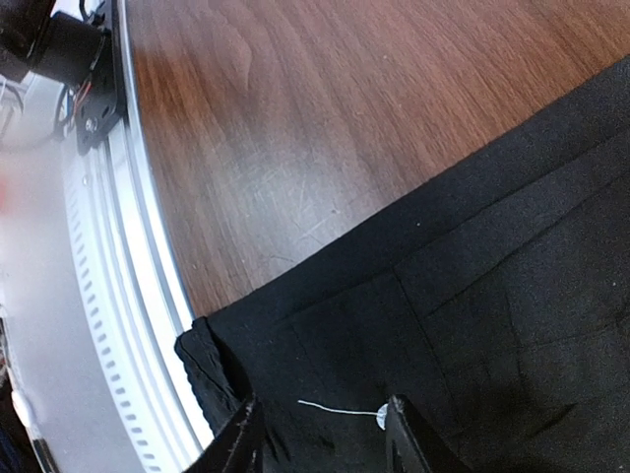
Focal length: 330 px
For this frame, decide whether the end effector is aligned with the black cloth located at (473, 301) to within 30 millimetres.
nope
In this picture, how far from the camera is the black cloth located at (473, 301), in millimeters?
113
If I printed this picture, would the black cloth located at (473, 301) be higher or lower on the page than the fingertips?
higher
